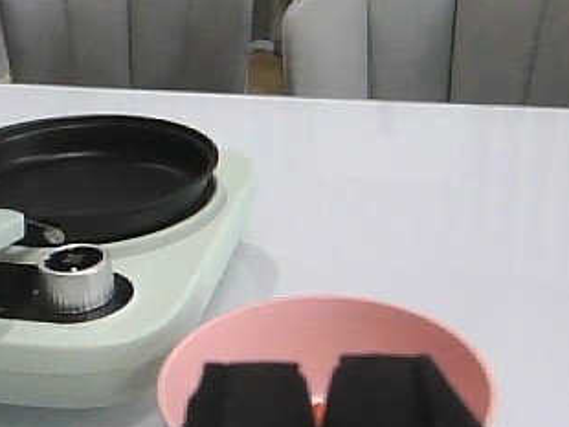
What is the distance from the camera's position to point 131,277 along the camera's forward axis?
0.44 meters

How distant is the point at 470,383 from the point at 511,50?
3.253 ft

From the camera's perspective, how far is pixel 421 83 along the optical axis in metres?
1.34

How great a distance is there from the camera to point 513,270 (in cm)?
57.3

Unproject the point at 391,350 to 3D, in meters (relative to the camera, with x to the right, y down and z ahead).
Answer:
(0.048, 0.062, 0.407)

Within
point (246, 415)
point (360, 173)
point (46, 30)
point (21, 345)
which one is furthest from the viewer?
point (46, 30)

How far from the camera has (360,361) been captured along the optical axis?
0.11m

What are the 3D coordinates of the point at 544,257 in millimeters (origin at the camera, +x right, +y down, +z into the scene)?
(169, 29, 589)

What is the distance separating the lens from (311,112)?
2.844ft

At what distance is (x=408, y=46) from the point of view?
52.16 inches

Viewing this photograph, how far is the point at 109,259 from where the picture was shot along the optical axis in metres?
0.45

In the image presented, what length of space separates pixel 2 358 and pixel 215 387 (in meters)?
0.31

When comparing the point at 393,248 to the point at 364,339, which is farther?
the point at 393,248

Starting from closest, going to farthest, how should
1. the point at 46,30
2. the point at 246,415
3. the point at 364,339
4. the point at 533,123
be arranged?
the point at 246,415 < the point at 364,339 < the point at 533,123 < the point at 46,30

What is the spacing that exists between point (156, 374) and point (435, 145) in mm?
439

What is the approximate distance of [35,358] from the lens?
38.8cm

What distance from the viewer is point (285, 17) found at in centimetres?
126.9

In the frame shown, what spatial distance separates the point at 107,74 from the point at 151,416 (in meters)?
1.46

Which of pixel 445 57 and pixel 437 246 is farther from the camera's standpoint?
pixel 445 57

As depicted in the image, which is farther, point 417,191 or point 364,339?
point 417,191

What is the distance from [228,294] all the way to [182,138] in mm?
107

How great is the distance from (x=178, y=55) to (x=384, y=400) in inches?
68.50

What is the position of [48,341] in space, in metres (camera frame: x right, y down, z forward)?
(-0.100, 0.054, 0.389)
